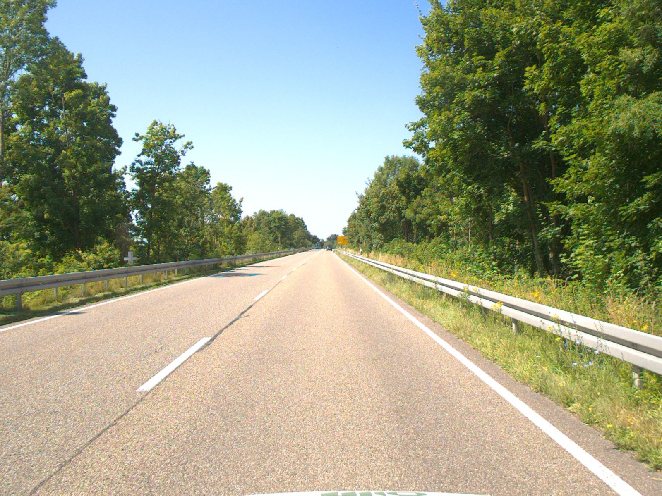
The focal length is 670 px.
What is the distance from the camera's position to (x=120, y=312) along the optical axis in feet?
50.3

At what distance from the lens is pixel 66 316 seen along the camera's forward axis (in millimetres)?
14576

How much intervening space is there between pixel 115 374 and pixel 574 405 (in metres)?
5.15

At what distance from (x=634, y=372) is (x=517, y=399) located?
3.94 ft

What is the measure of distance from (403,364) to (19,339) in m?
6.43

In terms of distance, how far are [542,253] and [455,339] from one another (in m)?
14.0

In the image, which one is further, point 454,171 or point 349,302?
point 454,171

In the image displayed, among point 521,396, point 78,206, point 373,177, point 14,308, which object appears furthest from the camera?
point 373,177

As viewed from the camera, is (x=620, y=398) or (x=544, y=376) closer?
(x=620, y=398)

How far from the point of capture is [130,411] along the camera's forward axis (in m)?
6.14

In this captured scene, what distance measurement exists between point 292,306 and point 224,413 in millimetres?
10680

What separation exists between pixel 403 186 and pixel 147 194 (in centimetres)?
2057

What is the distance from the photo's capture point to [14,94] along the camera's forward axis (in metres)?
32.5

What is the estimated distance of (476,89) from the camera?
2419cm

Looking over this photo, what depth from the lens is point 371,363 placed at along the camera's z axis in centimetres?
862

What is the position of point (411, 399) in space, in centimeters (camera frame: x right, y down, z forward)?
(81, 146, 676)

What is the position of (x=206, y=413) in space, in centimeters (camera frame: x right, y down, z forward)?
(-114, 144, 612)

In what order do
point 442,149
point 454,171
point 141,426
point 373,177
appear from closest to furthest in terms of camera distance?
point 141,426, point 442,149, point 454,171, point 373,177

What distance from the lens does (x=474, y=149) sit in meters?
25.8

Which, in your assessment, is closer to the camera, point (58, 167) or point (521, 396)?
point (521, 396)

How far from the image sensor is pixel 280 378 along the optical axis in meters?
7.66

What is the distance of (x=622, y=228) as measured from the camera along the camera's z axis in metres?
16.5

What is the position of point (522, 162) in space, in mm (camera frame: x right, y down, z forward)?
(7112, -3021, 24666)
